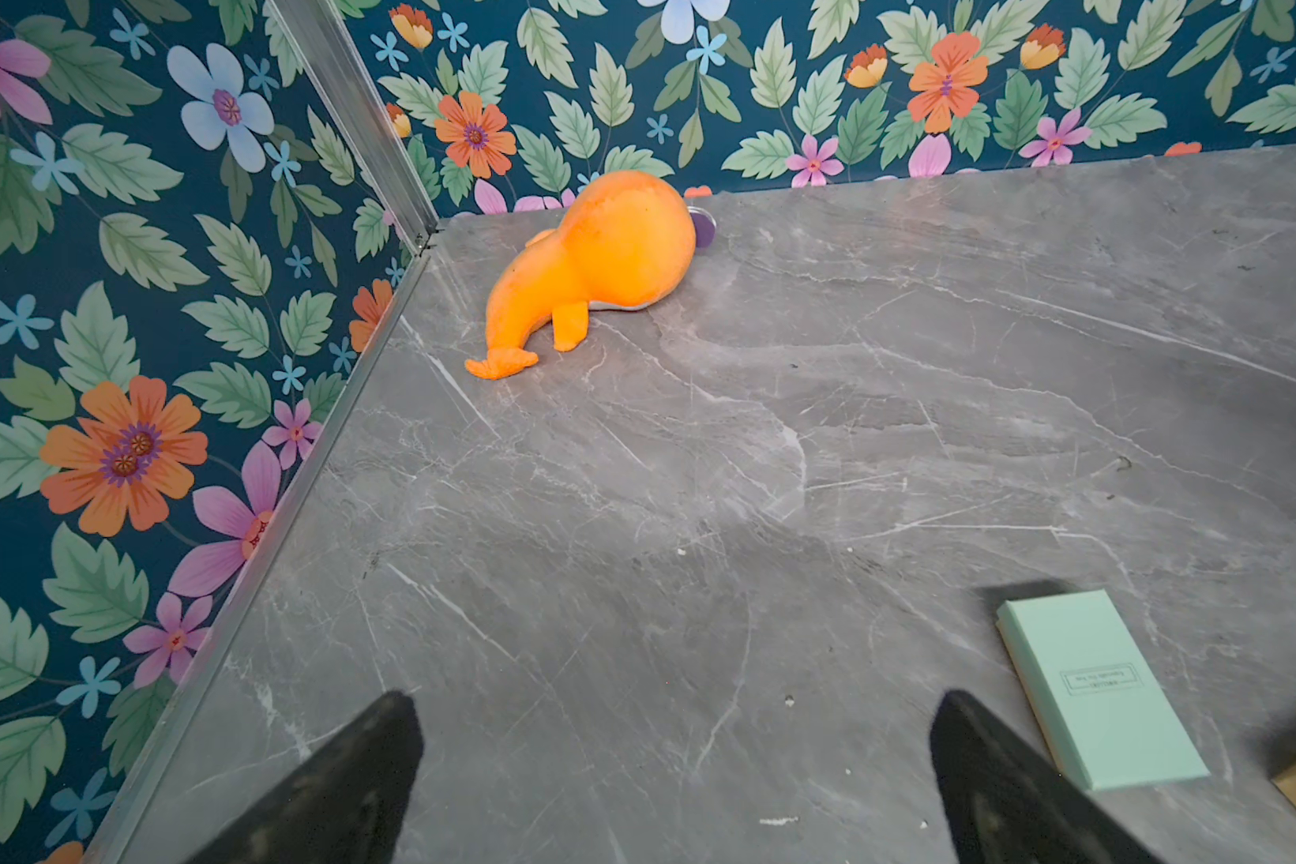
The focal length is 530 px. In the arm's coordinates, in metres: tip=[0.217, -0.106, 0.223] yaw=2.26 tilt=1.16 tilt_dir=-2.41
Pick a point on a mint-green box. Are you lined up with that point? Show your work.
Mint-green box: pixel (1117, 738)
Going straight down, the gripper lands at: (729, 826)
Error right in the picture ≈ 0.178 m
Error up in the picture ≈ 0.028 m
Picture right, in the arm's axes = (cos(yaw), sin(yaw)) = (cos(2.26), sin(2.26)) = (-0.636, 0.772)
Picture up, in the arm's axes = (-sin(yaw), cos(yaw)) = (-0.772, -0.636)
Move = error right · picture right + error up · picture up = 0.178 · (-0.636, 0.772) + 0.028 · (-0.772, -0.636) = (-0.135, 0.120) m
Goal = tip + move = (0.217, -0.106) + (-0.135, 0.120) = (0.082, 0.014) m
Distance to move = √((-0.135)² + 0.120²) = 0.181 m
Lined up (within 0.02 m)? 0.181 ≥ 0.02, so no
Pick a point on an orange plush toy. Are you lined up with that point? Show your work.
Orange plush toy: pixel (611, 261)
Going straight down, the gripper lands at: (729, 826)
Error right in the picture ≈ -0.075 m
Error up in the picture ≈ 0.346 m
Picture right, in the arm's axes = (cos(yaw), sin(yaw)) = (cos(2.26), sin(2.26)) = (-0.636, 0.772)
Picture up, in the arm's axes = (-sin(yaw), cos(yaw)) = (-0.772, -0.636)
Move = error right · picture right + error up · picture up = -0.075 · (-0.636, 0.772) + 0.346 · (-0.772, -0.636) = (-0.219, -0.278) m
Goal = tip + move = (0.217, -0.106) + (-0.219, -0.278) = (-0.002, -0.384) m
Distance to move = √((-0.219)² + (-0.278)²) = 0.354 m
Lined up (within 0.02 m)? 0.354 ≥ 0.02, so no
